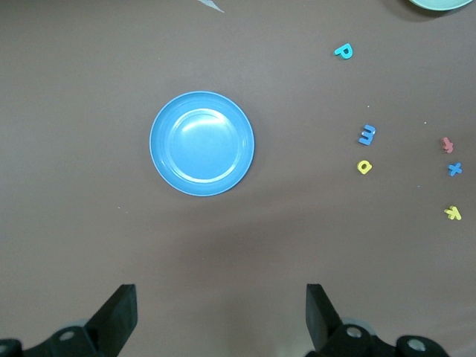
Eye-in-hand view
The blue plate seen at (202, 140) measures 0.197 metres across.
